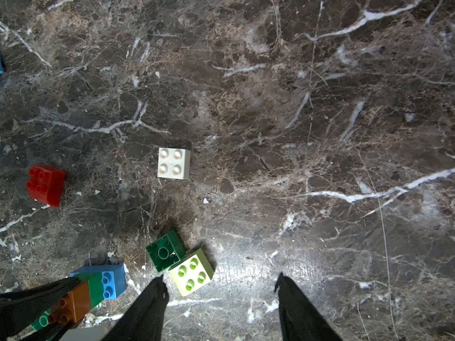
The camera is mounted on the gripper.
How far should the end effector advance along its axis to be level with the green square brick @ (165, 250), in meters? 0.101 meters
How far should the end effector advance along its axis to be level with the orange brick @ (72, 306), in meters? 0.056 meters
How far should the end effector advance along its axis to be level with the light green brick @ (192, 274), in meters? 0.082 meters
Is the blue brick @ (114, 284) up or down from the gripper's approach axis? down
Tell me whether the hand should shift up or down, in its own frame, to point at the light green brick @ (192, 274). down
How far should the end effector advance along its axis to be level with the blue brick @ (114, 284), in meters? 0.088 meters
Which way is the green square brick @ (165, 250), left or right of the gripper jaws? left
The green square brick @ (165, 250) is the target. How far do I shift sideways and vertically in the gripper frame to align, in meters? left by 0.064 meters, down by 0.086 meters
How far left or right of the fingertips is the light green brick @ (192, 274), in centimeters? left by 3.1 centimeters
